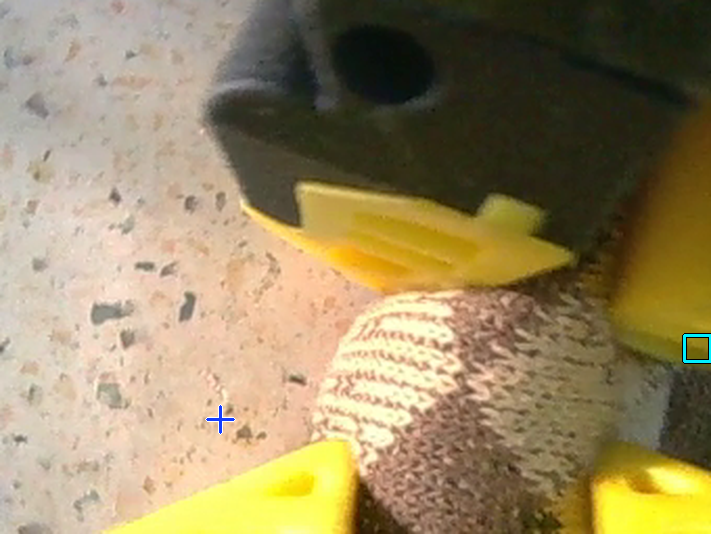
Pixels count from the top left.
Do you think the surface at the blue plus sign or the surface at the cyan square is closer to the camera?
surface at the cyan square
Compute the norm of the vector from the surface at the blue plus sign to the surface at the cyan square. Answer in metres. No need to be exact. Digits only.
0.07
